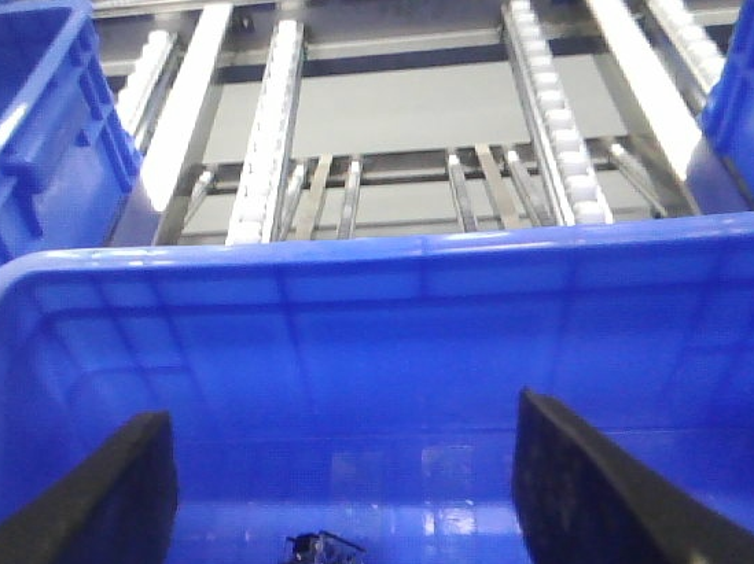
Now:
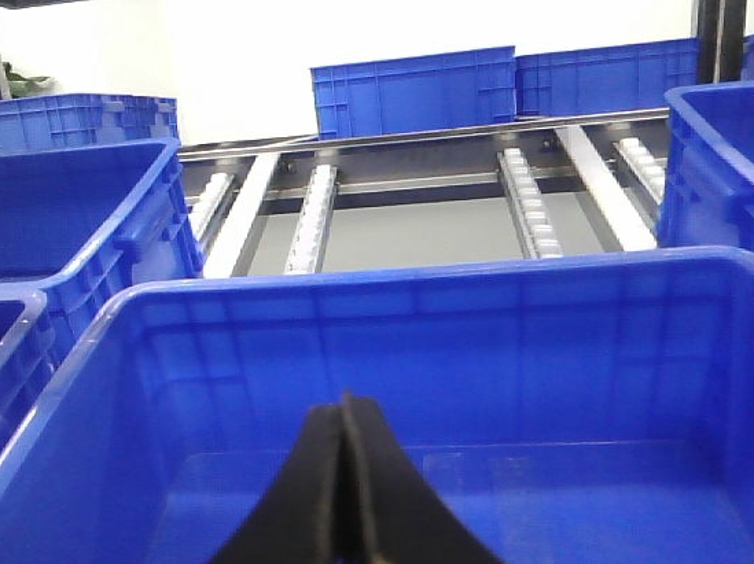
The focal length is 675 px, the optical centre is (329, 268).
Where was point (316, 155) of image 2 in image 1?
[278, 8]
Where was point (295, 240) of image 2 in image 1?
[256, 129]
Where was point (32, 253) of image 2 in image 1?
out of view
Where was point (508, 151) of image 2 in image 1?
[515, 4]
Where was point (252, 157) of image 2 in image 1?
[197, 10]
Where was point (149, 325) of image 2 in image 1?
[48, 311]
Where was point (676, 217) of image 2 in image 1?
[736, 111]
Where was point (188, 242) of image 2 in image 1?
[117, 140]
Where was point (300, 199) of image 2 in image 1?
[260, 66]
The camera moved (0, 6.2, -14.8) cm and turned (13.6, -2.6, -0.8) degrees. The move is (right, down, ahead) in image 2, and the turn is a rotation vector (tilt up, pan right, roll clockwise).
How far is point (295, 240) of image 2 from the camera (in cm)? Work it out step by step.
Same point in image 1: (256, 129)
Lens distortion: small
Without the rotation = (256, 129) rotated by (-13.6, 2.6, 0.8) degrees = (289, 291)
Shift in y = 291 − 240 = 51 px
Pixels from centre = 291 − 268 = 23 px
Depth = (focal length × move down − pixels from centre × move ahead) / shift = (675 × 6.2 − 23 × (-14.8)) / 51 = (4185 − (-340.4)) / 51 = 4525.4 / 51 = 88.7 cm
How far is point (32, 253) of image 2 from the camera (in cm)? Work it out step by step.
Same point in image 1: out of view, so can't triangulate
Depth ≈ 86.4 cm
